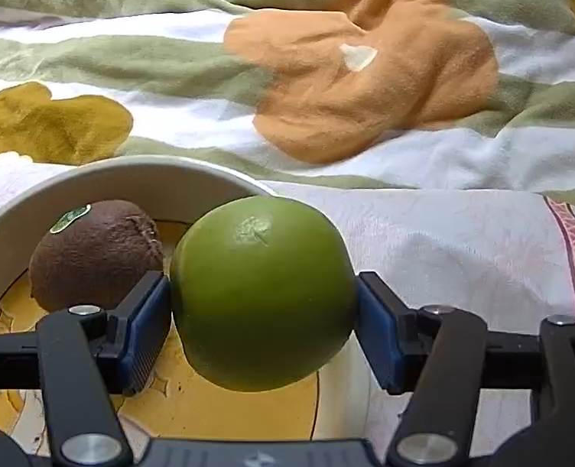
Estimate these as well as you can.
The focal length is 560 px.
Query: The surface at 158,293 or the surface at 430,177: which one is nearer the camera? Answer in a sentence.
Result: Of the surface at 430,177 and the surface at 158,293, the one nearer the lens is the surface at 158,293.
Query: The surface at 375,331 or the surface at 445,70: which one is nearer the camera? Answer in a sentence.
Result: Of the surface at 445,70 and the surface at 375,331, the one nearer the lens is the surface at 375,331.
Query: What's the camera depth reading for the surface at 505,49? Answer in a sentence.
Result: Looking through the camera, the surface at 505,49 is about 0.521 m away.
Query: In this picture, how far from the camera is the surface at 254,68? Answer in a sentence.
Result: The surface at 254,68 has a depth from the camera of 0.551 m.
Query: how far away is the surface at 65,101 from the camera in this shot
Answer in a sentence.
Result: In camera coordinates, the surface at 65,101 has a depth of 0.591 m.
